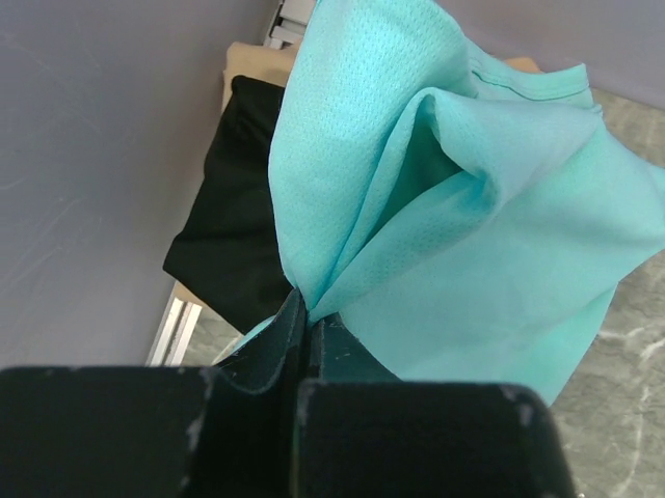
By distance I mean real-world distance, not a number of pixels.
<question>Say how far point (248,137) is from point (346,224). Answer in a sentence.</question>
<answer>Point (248,137) and point (346,224) sit about 15.9cm from each other.</answer>
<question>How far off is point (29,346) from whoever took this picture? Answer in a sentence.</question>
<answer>From the lens, point (29,346) is about 25.2cm away.</answer>
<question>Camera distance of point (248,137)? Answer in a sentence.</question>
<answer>Relative to the camera, point (248,137) sits at a depth of 25.9cm.</answer>
